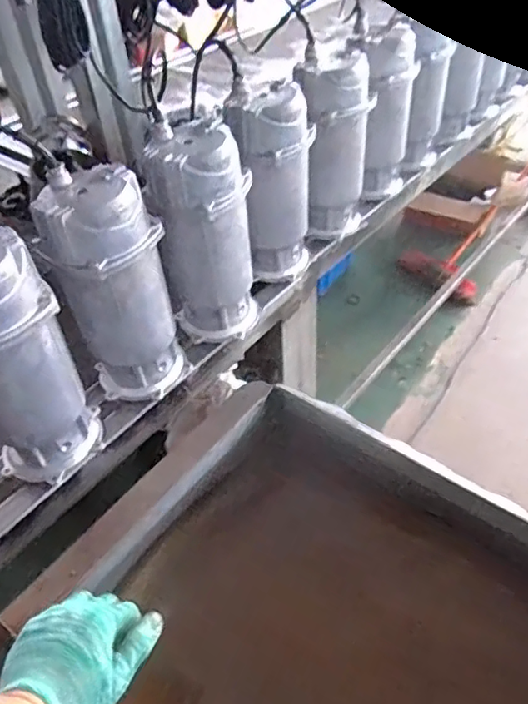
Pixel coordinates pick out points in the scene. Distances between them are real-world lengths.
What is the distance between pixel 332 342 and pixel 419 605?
1383 mm

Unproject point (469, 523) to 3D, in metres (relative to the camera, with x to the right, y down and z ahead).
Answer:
(0.277, 0.231, 0.763)

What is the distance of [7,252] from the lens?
0.562 m

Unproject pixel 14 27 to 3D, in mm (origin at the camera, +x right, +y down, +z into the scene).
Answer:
(-479, -623, 1087)

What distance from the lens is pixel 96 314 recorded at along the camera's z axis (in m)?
0.695

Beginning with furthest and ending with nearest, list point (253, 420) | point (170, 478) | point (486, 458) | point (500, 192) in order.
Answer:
point (500, 192) > point (486, 458) > point (253, 420) > point (170, 478)

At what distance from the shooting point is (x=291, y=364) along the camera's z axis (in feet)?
3.670

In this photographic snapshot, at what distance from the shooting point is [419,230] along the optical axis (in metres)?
2.594

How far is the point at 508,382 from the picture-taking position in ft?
6.330

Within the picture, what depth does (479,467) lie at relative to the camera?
1.647m

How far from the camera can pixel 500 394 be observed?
1.921 m

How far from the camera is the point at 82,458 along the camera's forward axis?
73.1 cm

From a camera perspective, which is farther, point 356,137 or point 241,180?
point 356,137

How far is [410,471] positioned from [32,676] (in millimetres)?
517

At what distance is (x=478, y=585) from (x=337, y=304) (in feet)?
5.467

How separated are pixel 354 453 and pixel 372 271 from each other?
1.938 metres

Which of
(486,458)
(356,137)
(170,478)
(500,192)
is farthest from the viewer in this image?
(500,192)

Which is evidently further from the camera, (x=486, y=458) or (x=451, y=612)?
(x=486, y=458)

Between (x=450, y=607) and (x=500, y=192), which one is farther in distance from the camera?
(x=500, y=192)

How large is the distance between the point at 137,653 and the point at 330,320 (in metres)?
1.808

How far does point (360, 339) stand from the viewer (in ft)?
6.747

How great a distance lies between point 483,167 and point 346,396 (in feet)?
4.921

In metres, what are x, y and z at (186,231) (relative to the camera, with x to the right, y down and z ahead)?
(-0.104, -0.162, 0.763)
